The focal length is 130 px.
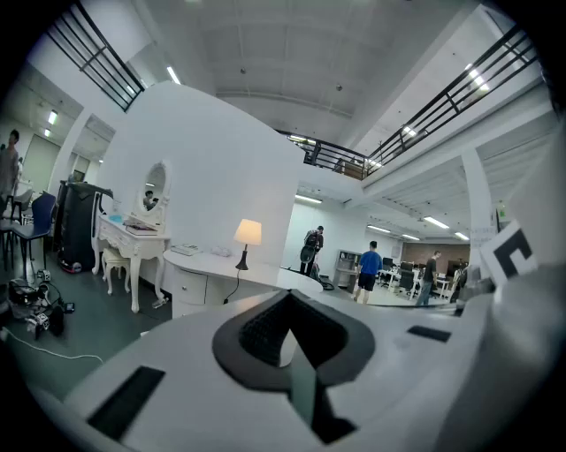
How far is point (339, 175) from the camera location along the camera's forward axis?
302.1 centimetres

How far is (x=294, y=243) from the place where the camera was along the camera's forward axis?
4045 mm

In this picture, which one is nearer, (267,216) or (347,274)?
(267,216)

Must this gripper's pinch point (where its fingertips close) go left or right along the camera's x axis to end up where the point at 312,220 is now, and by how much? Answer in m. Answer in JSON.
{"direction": "right", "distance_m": 0.858}

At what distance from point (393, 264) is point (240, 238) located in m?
6.255

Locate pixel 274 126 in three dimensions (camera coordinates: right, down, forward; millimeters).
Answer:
(-400, -3816, 4450)

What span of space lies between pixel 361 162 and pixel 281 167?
3.041m

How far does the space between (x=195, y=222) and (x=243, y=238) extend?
2.593 feet

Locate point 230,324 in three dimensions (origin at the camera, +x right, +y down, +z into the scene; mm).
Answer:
(-29, 52, 58)

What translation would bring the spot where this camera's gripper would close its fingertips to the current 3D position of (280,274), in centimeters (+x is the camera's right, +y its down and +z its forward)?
(-4.2, 34.3, 94.4)

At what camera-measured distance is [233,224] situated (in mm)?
1305

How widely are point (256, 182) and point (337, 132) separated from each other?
515.0 centimetres

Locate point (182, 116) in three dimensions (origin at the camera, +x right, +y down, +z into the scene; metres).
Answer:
(-1.493, -1.593, 1.338)

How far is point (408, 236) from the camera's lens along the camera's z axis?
4.622 m

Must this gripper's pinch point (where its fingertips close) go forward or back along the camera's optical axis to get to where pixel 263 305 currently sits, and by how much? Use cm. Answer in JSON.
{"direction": "back", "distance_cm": 2.9}

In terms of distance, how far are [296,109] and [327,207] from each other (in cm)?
379.3

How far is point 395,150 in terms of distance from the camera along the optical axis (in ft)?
7.770

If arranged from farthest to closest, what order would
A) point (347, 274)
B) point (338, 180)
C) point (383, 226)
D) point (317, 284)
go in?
1. point (383, 226)
2. point (347, 274)
3. point (338, 180)
4. point (317, 284)

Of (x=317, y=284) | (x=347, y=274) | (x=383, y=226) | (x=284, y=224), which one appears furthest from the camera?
(x=383, y=226)

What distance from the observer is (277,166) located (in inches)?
54.24

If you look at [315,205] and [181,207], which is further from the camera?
[315,205]

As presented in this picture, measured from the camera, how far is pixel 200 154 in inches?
52.35

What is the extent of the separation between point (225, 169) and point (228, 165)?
0.059 metres

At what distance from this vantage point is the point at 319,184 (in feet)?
9.791

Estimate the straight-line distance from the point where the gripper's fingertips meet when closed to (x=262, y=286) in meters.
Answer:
0.777

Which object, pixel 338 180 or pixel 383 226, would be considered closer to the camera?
pixel 338 180

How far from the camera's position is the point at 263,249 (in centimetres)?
130.8
